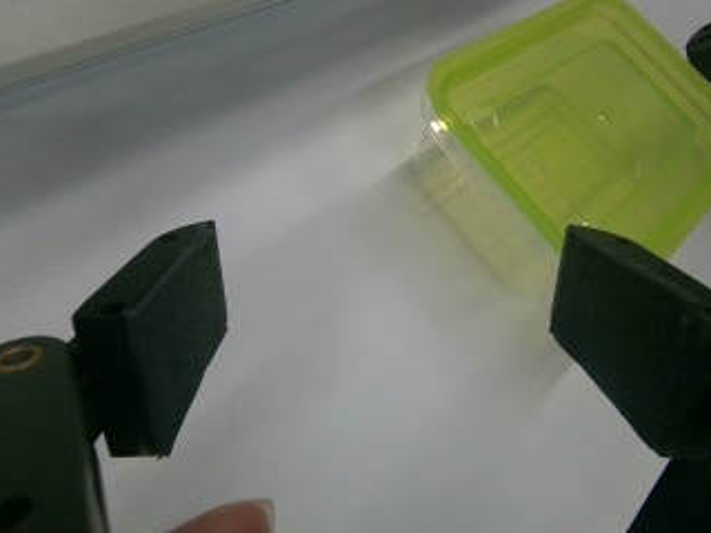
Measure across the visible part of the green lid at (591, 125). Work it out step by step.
Actual size ≈ 11.2 cm
Edges: (500, 33), (691, 225)
Apparent size = √((691 - 500)² + (225 - 33)²) = 271 px
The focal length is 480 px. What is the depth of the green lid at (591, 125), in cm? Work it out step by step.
Distance from the camera = focal length · actual size / apparent size = 480 · 11.2 / 271 = 19.8 cm
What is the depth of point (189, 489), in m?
0.15
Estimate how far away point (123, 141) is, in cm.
18.4
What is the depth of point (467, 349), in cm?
19.3
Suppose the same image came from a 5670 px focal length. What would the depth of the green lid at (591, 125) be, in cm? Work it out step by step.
Distance from the camera = focal length · actual size / apparent size = 5670 · 11.2 / 271 = 234.3 cm
